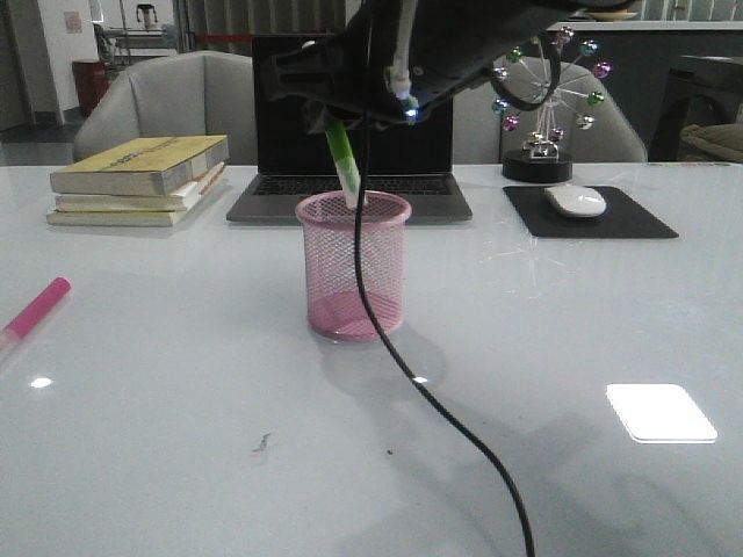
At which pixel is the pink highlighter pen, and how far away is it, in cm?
(20, 325), 44.4 cm
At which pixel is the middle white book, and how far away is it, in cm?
(184, 199), 70.1 cm
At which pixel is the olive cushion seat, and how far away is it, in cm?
(725, 142), 155.3 cm
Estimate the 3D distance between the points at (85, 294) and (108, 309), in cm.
4.6
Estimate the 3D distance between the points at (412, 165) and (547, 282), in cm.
39.2
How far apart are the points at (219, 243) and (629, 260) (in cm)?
44.3
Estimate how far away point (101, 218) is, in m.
0.697
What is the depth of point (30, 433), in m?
0.353
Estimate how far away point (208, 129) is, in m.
1.248
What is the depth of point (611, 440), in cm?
34.4
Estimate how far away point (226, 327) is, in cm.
47.2
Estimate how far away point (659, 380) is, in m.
0.399
